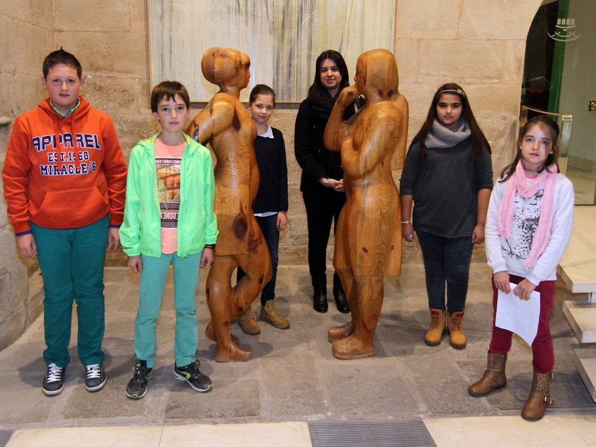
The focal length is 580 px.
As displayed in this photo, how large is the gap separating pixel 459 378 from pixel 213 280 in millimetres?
1448

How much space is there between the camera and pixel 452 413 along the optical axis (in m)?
2.83

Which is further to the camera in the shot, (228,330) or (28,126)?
(228,330)

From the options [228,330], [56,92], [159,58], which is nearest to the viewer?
[56,92]

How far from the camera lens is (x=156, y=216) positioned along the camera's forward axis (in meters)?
2.71

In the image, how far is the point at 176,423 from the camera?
8.76 ft

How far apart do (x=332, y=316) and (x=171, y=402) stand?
58.8 inches

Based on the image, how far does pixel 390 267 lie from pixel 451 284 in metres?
0.58

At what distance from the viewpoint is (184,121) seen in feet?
8.95

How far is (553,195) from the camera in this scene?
267cm

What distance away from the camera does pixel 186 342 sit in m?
2.96

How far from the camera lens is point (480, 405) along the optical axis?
9.54 ft

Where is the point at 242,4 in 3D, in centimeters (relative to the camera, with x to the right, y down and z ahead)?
(-46, -182, 482)

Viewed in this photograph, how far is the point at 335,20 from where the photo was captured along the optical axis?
4.91m

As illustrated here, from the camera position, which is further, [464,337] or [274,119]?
[274,119]

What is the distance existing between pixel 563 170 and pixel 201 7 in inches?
128

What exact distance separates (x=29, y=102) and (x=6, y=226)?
111cm

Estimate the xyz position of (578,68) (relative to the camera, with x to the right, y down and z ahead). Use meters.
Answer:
(2.93, -1.62, 6.11)

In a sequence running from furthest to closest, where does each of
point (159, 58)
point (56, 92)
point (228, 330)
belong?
1. point (159, 58)
2. point (228, 330)
3. point (56, 92)

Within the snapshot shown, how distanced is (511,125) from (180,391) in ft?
12.5

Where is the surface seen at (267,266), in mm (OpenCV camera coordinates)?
(-179, 251, 3376)

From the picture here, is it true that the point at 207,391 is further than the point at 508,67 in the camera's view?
No

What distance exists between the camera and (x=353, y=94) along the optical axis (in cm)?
317
